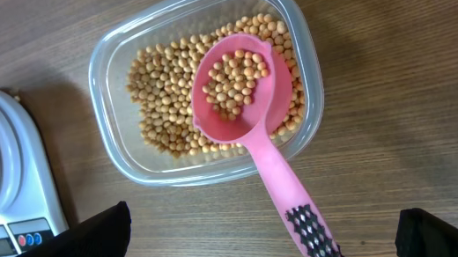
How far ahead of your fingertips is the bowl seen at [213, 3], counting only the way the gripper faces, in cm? 11.8 cm
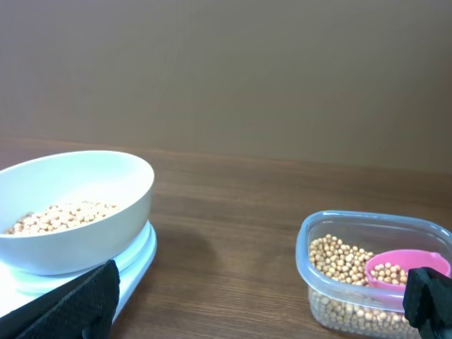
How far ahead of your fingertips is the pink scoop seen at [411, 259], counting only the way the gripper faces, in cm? 17.3 cm
